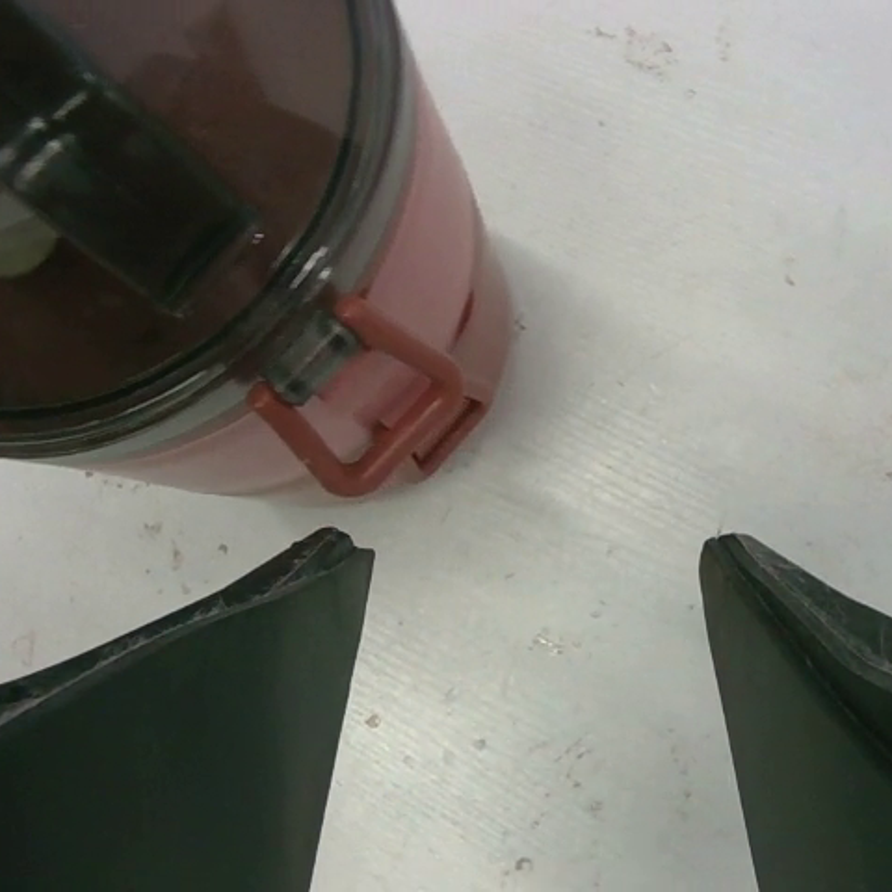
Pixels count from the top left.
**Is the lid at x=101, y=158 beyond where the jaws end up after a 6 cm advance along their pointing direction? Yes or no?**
no

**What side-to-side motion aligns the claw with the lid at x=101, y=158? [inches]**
2.8 in to the left, approximately.

